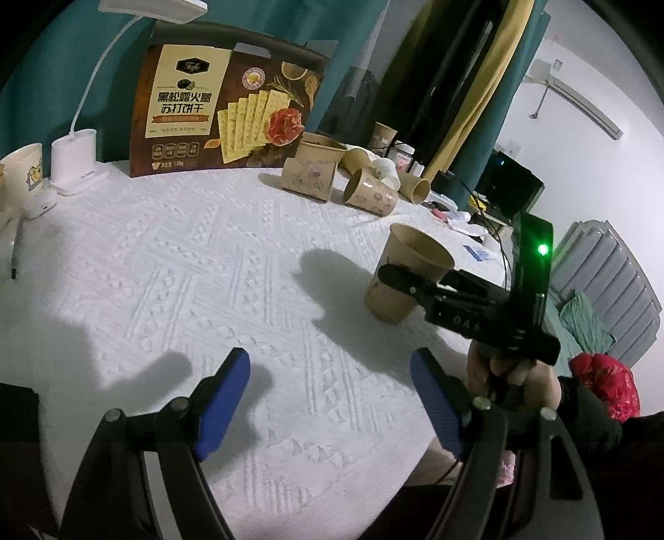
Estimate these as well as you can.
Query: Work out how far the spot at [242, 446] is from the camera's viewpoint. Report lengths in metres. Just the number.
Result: 0.130
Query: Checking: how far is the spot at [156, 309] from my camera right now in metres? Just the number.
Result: 0.171
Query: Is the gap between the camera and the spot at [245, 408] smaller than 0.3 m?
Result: yes
